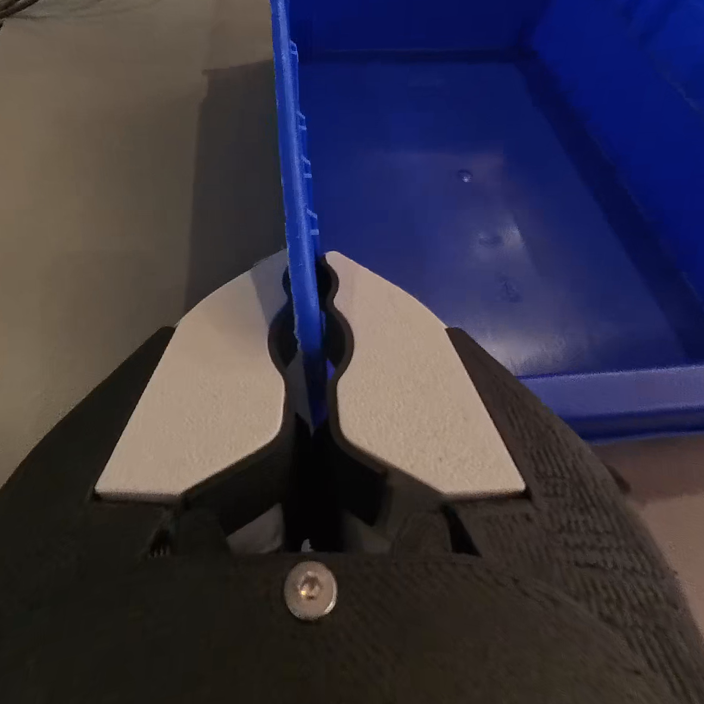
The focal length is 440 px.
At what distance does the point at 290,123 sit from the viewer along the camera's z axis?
116 mm

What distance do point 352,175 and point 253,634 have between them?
227 millimetres

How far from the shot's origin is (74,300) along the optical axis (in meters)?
0.19

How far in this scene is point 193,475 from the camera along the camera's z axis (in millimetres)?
67

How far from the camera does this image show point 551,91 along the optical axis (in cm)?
28.2

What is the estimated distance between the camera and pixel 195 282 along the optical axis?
19.9cm

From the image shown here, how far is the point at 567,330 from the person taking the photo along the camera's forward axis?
209 mm

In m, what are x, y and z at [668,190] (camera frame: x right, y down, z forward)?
(0.160, -0.086, 0.229)

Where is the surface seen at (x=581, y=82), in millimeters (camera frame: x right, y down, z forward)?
(144, -173, 267)

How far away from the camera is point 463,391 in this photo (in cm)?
8.4

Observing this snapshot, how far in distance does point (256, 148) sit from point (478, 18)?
0.610 ft

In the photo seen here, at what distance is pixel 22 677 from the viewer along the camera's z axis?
0.05 meters

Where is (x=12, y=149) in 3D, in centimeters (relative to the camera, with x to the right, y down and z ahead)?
(-19.4, -11.6, 21.8)

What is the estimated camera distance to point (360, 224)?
22.2cm
